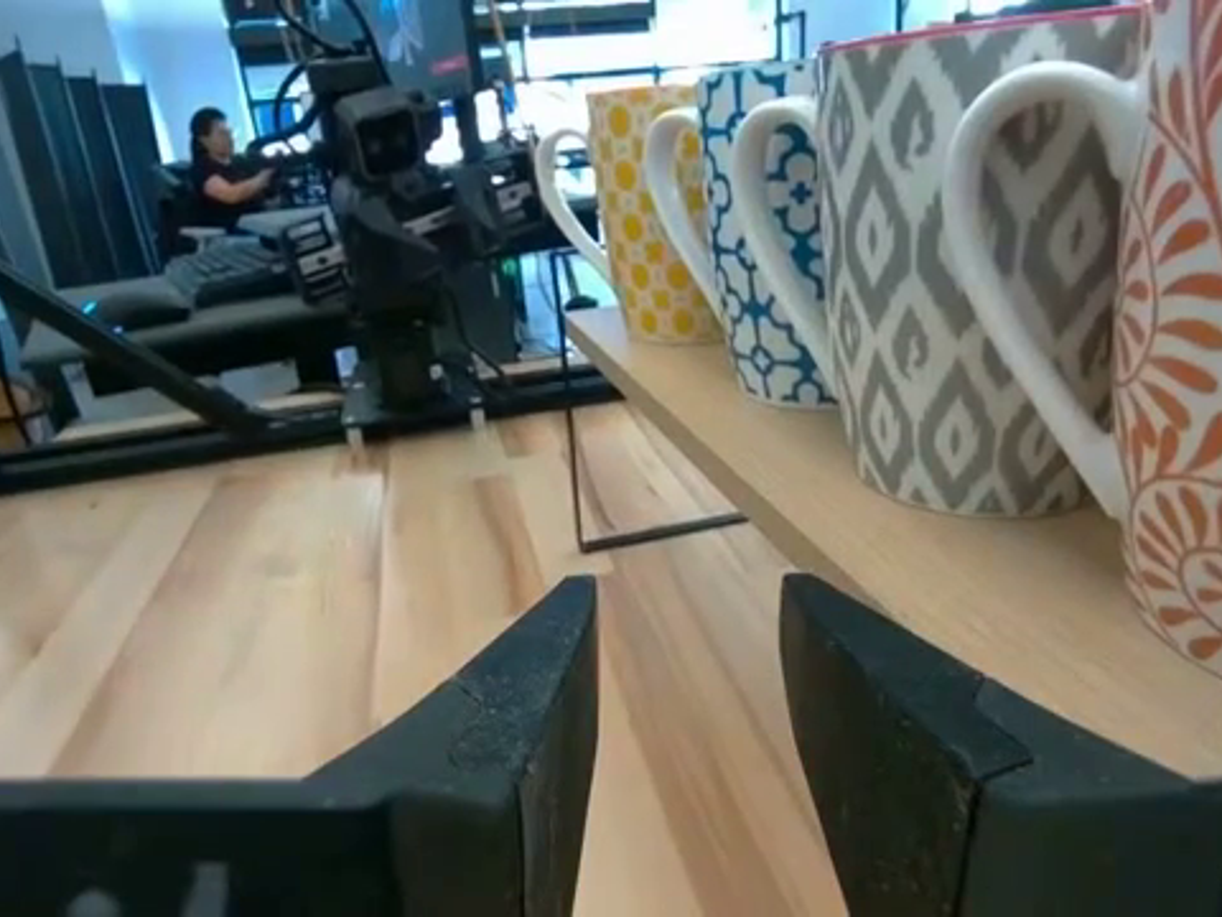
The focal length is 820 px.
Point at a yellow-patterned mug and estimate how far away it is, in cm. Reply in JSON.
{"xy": [668, 309], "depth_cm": 36.5}
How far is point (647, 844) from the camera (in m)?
0.30
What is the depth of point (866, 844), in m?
0.08
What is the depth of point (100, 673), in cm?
42.6
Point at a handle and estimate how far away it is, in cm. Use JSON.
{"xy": [1060, 80], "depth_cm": 13.5}
